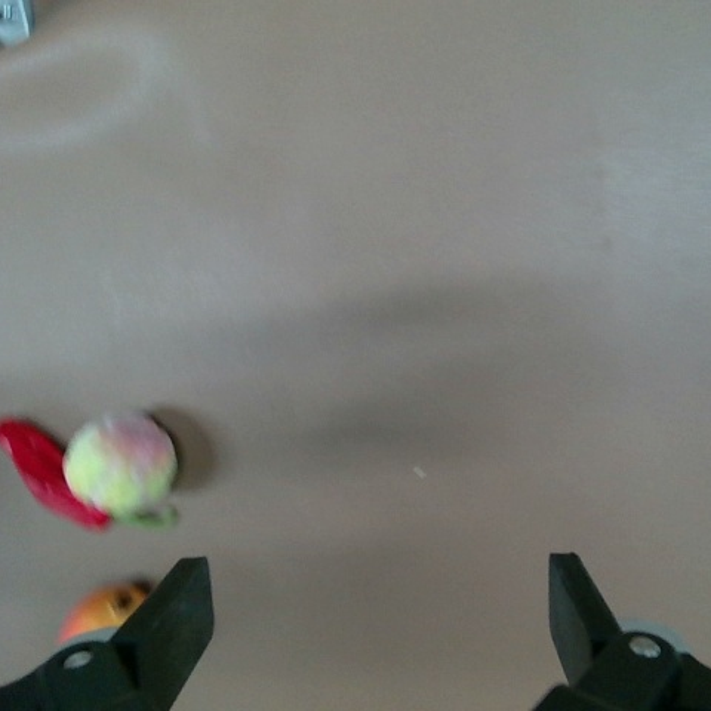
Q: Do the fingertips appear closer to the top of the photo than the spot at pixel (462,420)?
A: no
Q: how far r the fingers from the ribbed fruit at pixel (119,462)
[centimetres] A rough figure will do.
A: 35
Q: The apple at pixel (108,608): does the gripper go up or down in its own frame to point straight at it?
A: down
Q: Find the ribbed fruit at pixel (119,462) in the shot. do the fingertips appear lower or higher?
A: lower
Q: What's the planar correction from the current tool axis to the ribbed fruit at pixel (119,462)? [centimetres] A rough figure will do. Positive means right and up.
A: (-21, -5)
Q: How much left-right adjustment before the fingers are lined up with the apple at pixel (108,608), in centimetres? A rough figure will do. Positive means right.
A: -24
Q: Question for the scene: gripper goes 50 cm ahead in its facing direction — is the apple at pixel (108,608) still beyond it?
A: no
